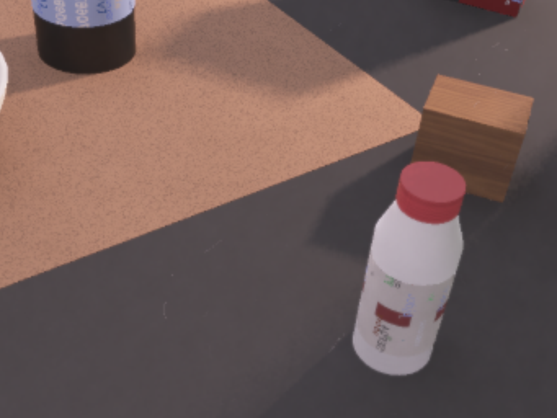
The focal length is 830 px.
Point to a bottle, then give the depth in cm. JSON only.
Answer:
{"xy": [410, 270], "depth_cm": 38.7}

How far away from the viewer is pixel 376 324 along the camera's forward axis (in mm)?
419

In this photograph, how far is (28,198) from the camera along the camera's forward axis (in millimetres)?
519

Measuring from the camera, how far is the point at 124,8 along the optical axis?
2.031 ft

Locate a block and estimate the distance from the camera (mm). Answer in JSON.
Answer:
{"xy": [474, 133], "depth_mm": 529}

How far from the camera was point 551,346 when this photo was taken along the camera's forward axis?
0.459m

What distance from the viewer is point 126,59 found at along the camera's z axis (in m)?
0.646

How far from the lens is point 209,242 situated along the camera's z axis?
1.647 feet
